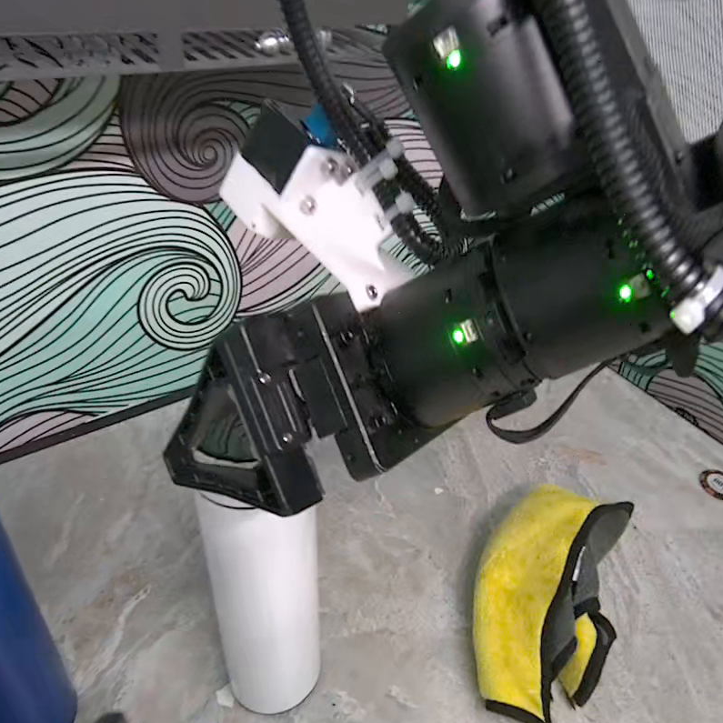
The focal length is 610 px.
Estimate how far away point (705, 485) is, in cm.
65.2
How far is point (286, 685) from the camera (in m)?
0.415
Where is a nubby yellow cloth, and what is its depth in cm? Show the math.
Pixel: (542, 632)
Edges: (474, 623), (608, 649)
Apparent size = sqrt((608 - 474)^2 + (649 - 623)^2) = 136 px
Actual size ≈ 10.4 cm
Depth = focal length * actual size / apparent size = 610 * 10.4 / 136 = 46.6 cm
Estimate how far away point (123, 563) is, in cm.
51.0
